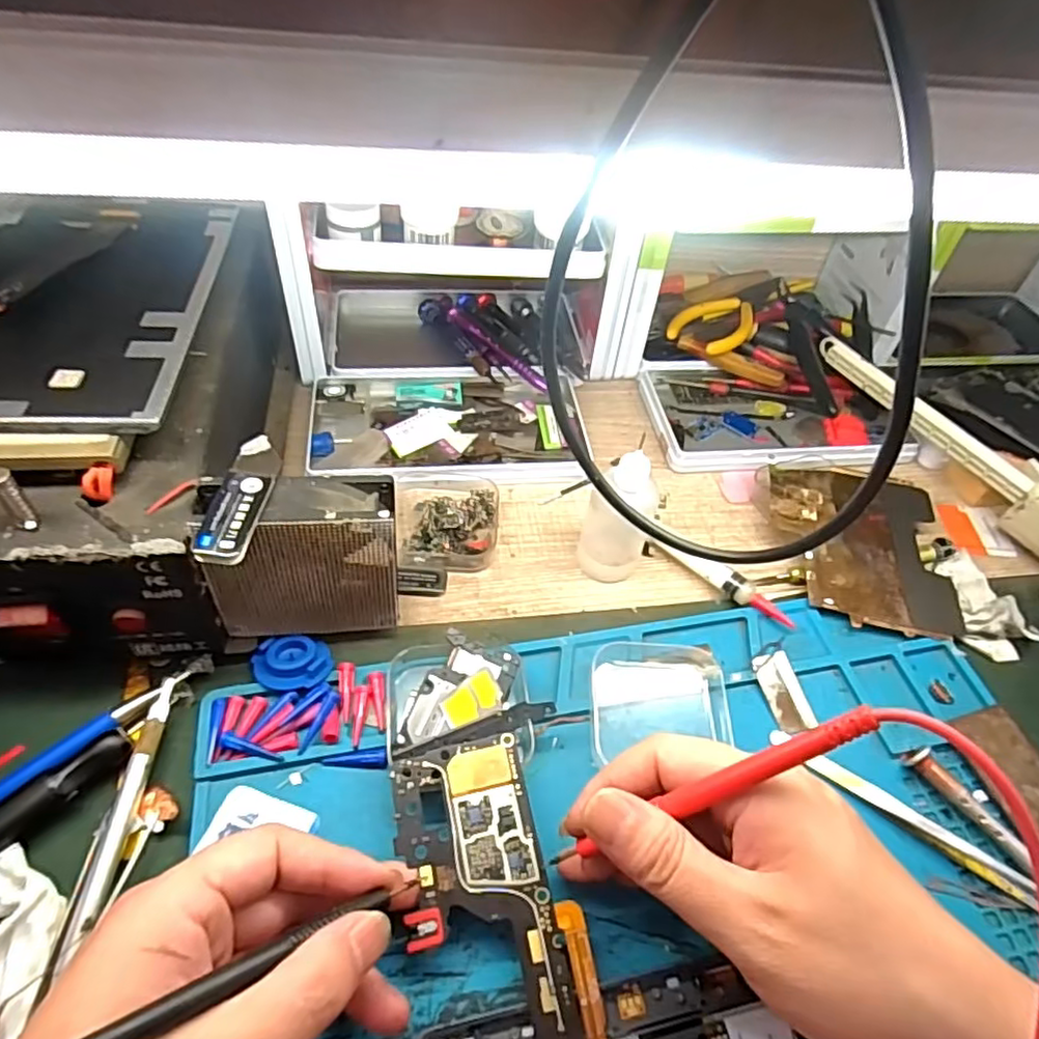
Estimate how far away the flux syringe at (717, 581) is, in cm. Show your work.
Edge pixels: (654, 542), (794, 627)
Actual size ≈ 9.1 cm
Apparent size = √((794 − 654)² + (627 − 542)²) = 164 px
Focal length ≈ 660 px
Depth = focal length × actual size ÷ apparent size = 660 × 9.1 ÷ 164 = 36.6 cm
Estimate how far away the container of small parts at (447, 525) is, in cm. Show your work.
Edge pixels: (396, 524), (498, 524)
Actual size ≈ 5.9 cm
Apparent size = 498 − 396 = 102 px
Depth = focal length × actual size ÷ apparent size = 660 × 5.9 ÷ 102 = 38.2 cm
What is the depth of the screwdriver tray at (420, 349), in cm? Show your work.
Edge pixels: (329, 331), (578, 335)
Actual size ≈ 18.6 cm
Apparent size = √((578 − 329)² + (335 − 331)²) = 249 px
Depth = focal length × actual size ÷ apparent size = 660 × 18.6 ÷ 249 = 49.3 cm
